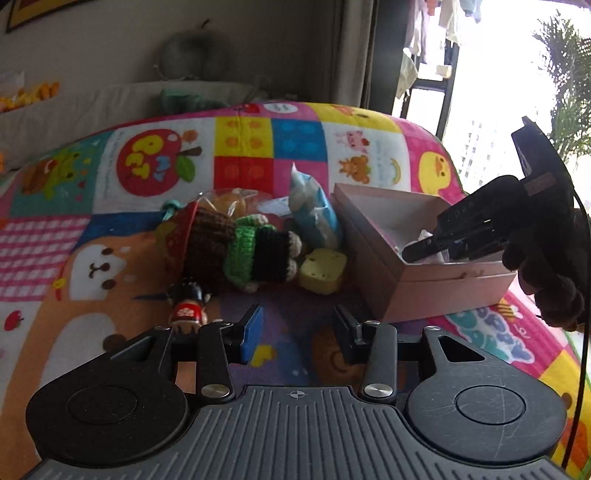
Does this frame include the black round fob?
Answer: no
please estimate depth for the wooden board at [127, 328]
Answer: no wooden board in view
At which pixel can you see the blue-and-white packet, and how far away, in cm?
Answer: [314, 210], 27.3 cm
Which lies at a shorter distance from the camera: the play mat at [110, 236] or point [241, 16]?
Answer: the play mat at [110, 236]
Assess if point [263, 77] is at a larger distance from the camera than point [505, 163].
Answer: no
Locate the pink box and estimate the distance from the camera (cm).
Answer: [424, 273], 21.8 cm
